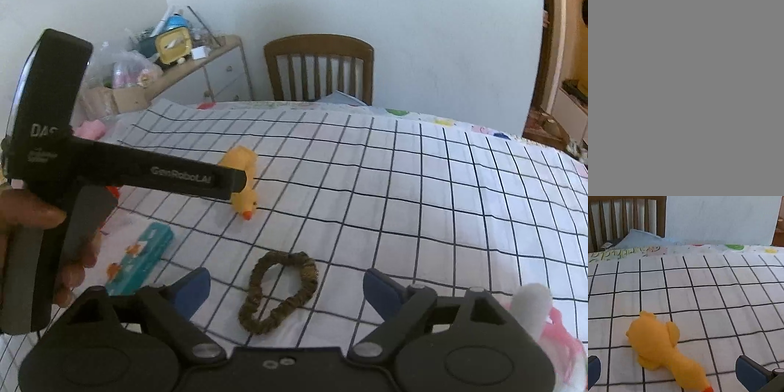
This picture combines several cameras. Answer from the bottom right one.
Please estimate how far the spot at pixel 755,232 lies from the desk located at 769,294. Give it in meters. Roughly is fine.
Around 1.02 m, point to point.

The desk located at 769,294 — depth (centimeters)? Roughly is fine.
Somewhere near 32 cm.

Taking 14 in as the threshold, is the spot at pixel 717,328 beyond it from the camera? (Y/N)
N.

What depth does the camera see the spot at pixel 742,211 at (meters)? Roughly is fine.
Its depth is about 1.10 m.

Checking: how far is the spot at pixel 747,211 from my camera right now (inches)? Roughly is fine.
Close to 44 in.

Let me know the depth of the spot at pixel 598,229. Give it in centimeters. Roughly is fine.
The spot at pixel 598,229 sits about 94 cm away.

